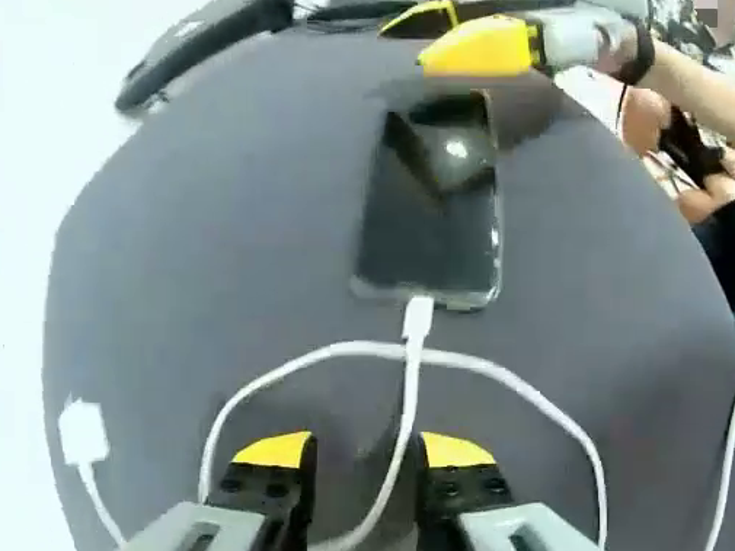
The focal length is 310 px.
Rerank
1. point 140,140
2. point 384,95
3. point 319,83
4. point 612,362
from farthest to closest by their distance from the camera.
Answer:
point 140,140 → point 319,83 → point 384,95 → point 612,362

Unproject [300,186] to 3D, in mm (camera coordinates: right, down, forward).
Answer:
(-45, -61, 200)

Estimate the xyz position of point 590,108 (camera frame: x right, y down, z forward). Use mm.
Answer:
(194, -151, 187)

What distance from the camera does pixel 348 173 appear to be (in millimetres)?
195

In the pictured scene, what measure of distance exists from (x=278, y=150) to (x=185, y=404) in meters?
0.197

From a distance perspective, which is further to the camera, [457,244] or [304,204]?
[304,204]

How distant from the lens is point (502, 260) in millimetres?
151

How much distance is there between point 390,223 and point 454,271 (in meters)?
0.046

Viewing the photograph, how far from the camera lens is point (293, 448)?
0.089 m

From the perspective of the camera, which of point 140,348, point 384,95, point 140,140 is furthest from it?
point 140,140

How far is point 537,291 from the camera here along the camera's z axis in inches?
5.53

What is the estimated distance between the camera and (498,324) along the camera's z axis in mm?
139

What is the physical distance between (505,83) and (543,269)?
175 millimetres

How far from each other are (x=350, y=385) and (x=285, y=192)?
134 millimetres

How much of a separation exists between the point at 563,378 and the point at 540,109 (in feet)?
0.643

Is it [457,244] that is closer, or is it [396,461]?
[396,461]

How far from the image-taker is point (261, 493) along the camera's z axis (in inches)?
2.46

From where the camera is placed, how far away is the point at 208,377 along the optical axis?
163 mm

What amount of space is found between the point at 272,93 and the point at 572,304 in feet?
1.030

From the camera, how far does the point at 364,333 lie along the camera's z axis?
0.499 feet

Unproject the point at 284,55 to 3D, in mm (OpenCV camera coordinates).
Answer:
(-101, -280, 306)

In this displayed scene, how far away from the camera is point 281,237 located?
0.615ft

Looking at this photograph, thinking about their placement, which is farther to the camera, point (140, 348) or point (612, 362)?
point (140, 348)
